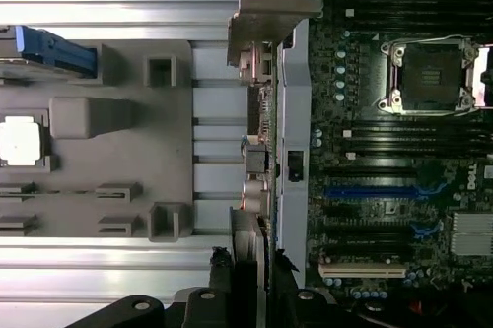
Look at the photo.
Query: For the CPU socket, is its width over 5 cm?
Result: yes
Query: Can you tell how far the CPU socket is from the camera?
Result: about 37.9 cm
